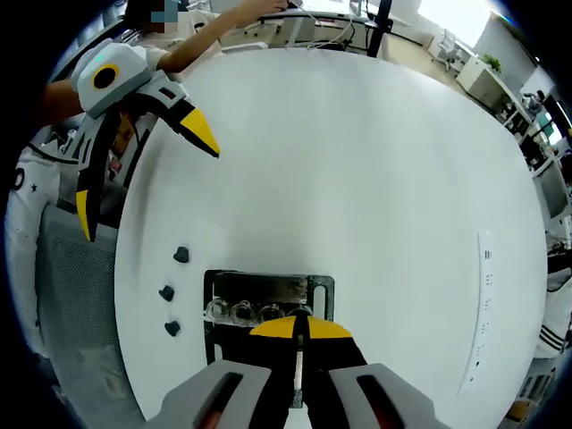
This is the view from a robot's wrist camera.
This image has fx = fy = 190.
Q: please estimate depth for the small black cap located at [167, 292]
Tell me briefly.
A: 17.6 cm, roughly.
